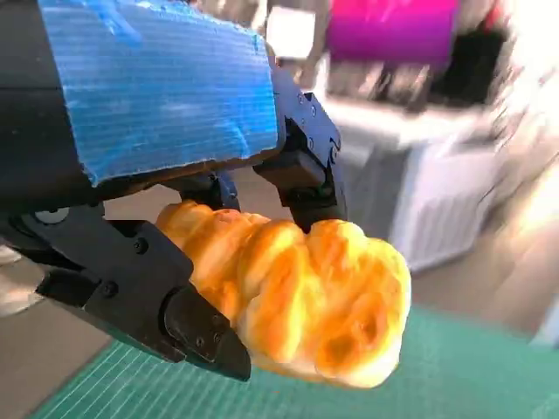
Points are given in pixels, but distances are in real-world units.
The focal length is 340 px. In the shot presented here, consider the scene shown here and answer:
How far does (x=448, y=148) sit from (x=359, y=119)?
0.44m

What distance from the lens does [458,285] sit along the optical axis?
1.49 meters

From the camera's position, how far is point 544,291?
1.48 m

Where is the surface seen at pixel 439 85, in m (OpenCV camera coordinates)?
(0.682, -0.531, 1.437)

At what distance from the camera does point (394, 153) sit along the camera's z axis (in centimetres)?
128.5

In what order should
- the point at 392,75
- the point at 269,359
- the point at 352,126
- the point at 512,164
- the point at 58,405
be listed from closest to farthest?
the point at 269,359 → the point at 58,405 → the point at 352,126 → the point at 392,75 → the point at 512,164

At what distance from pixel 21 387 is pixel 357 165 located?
133.8 cm

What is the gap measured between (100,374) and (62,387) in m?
0.03

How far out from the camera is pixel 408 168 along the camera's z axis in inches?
50.51

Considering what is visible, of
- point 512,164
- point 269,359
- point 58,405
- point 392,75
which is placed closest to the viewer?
point 269,359

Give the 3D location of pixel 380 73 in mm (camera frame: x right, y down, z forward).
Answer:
(434, -587, 1452)

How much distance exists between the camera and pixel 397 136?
42.43 inches

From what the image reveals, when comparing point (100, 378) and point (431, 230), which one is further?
point (431, 230)

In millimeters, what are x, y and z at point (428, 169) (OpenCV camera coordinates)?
(568, -158, 1292)

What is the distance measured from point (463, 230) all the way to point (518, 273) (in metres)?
0.32

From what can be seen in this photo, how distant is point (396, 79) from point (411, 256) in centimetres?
75.3

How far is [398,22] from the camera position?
136.8cm

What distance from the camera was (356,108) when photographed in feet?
4.32

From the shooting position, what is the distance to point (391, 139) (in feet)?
3.60

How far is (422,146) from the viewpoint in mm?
1223

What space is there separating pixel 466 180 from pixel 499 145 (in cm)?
24.6

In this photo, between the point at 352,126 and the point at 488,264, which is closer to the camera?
the point at 352,126

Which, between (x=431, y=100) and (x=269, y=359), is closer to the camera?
(x=269, y=359)
